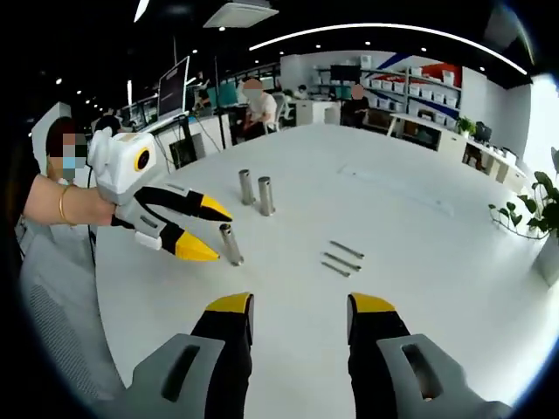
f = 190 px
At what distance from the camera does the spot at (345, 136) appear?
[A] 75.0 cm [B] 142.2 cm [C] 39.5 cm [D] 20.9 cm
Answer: A
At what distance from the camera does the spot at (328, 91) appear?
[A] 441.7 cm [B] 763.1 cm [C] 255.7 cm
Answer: A
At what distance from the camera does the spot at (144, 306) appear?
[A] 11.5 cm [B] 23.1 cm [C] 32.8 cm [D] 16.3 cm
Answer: D
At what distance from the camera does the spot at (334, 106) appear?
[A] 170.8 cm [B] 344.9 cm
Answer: B
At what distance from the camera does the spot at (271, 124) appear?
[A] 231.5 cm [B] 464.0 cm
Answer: A
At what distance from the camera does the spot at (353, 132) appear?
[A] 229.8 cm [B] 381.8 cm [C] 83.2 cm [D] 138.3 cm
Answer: C
